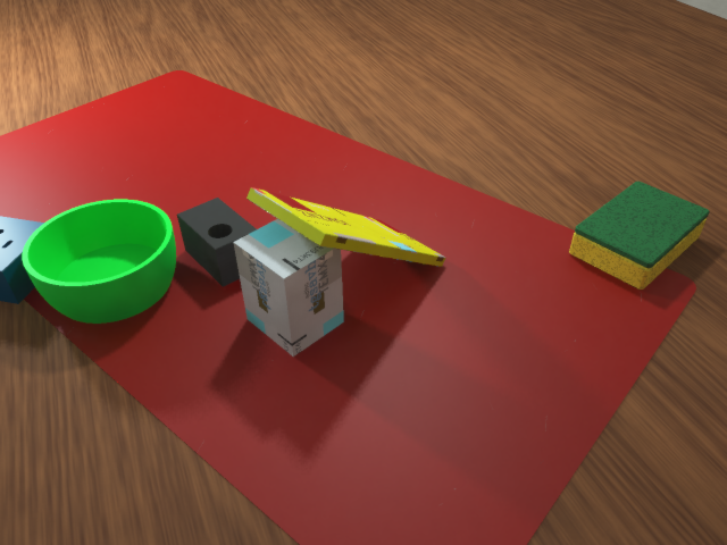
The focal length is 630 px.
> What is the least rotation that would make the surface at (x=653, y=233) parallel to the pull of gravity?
90°.
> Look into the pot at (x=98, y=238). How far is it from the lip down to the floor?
0.04 meters.
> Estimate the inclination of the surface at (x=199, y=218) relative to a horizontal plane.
0°.
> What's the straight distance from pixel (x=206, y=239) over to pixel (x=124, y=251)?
0.09 meters.
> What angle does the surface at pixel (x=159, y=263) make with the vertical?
1°.
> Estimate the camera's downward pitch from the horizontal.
40°.
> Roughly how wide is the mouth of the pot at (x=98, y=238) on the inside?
0.10 meters.
